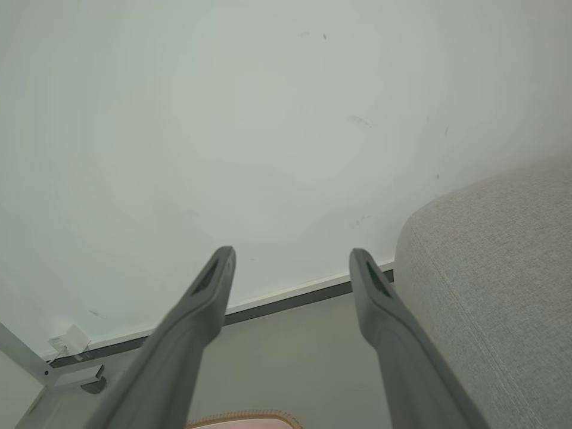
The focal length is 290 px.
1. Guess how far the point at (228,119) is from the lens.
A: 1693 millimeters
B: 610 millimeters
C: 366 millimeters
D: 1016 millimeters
B
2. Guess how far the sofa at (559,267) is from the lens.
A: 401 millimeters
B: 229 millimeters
B
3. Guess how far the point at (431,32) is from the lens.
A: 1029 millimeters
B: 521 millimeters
B
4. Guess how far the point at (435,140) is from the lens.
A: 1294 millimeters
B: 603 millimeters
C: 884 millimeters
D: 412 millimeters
B
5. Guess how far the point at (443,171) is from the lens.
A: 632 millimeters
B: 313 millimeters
A
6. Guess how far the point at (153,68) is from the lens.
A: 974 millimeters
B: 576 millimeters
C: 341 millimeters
B
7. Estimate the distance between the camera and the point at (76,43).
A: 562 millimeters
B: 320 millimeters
A
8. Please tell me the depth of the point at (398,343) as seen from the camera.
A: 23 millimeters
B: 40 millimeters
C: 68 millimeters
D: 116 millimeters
C
